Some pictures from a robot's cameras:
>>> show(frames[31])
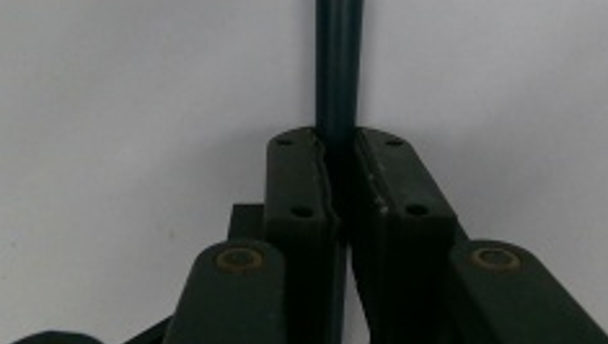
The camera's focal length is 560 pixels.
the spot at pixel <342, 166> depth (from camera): 3.7 in
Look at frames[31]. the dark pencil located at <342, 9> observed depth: 3.7 in
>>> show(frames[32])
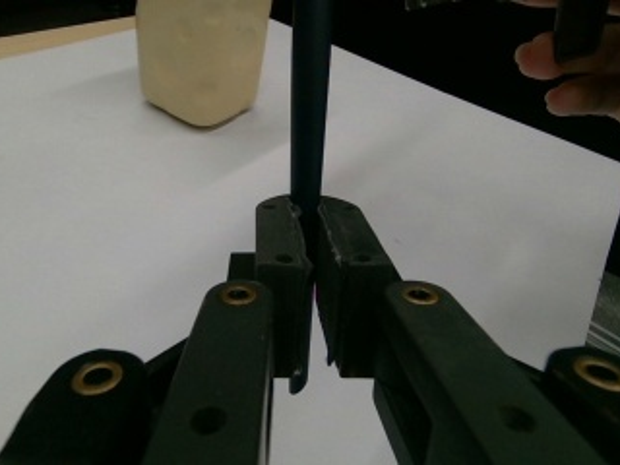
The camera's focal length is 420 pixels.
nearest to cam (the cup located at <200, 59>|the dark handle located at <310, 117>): the dark handle
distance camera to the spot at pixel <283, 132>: 14.4 in
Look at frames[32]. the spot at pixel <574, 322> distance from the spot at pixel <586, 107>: 5.6 in
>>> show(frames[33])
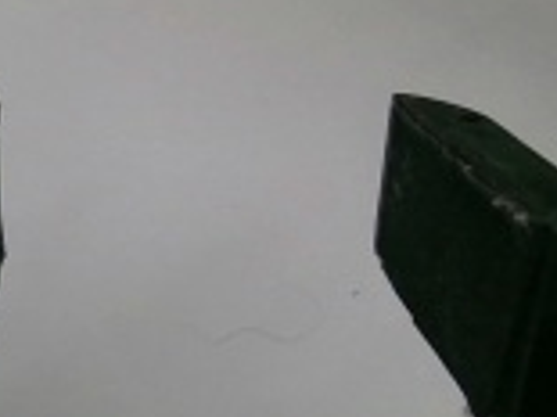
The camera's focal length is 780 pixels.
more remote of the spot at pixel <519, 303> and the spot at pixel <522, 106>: the spot at pixel <522, 106>
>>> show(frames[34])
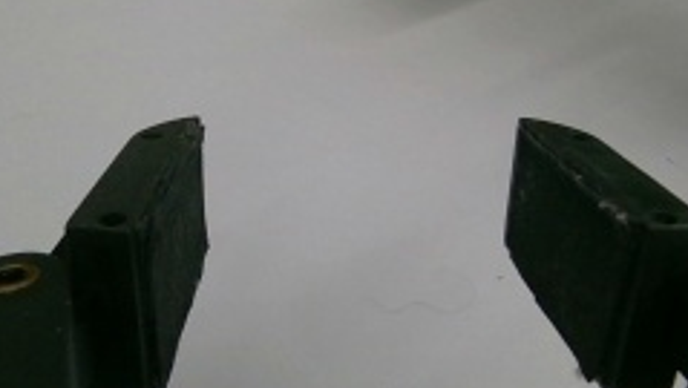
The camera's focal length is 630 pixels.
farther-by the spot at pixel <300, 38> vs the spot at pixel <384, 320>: 3.4 in
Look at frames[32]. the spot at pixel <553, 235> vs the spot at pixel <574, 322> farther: the spot at pixel <553, 235>
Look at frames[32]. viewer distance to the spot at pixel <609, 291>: 47.9 in
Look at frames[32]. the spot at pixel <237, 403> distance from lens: 2.0 in
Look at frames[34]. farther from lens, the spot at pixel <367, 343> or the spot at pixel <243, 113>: the spot at pixel <243, 113>
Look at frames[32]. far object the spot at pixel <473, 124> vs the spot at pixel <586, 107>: the spot at pixel <473, 124>
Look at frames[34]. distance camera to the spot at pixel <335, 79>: 10.3 in
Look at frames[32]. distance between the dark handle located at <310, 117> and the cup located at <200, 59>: 9.7 in
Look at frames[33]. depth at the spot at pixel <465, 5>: 12.7 in
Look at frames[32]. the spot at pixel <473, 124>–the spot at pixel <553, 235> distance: 6.5 in
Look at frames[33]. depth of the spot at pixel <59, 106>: 8.5 in
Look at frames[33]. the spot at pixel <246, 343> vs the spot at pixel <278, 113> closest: the spot at pixel <246, 343>
